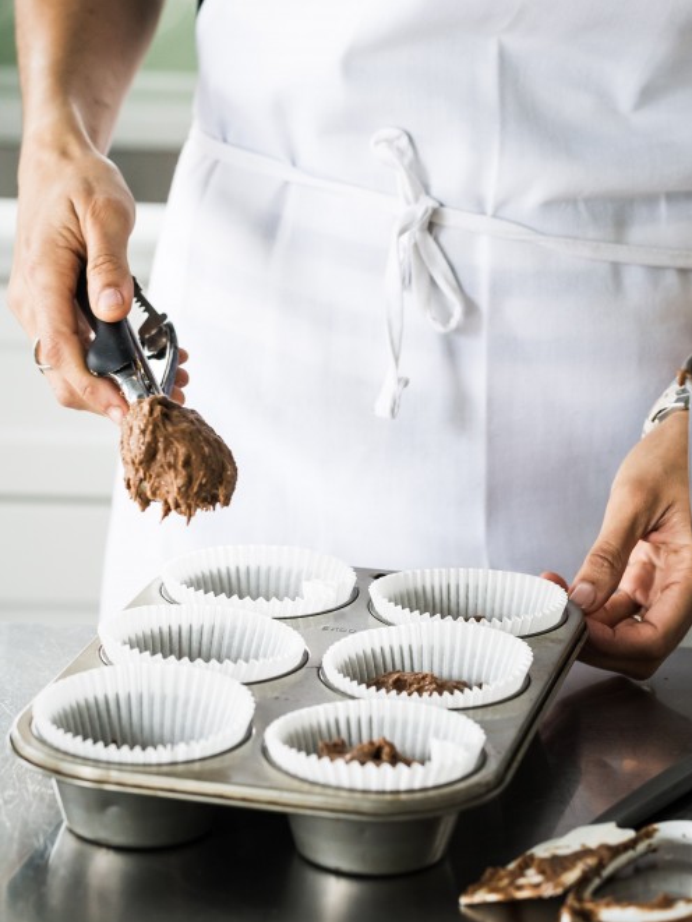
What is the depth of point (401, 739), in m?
1.185
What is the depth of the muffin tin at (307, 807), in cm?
113.7
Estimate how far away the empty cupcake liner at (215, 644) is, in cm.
128.6
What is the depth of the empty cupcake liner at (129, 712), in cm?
120.7
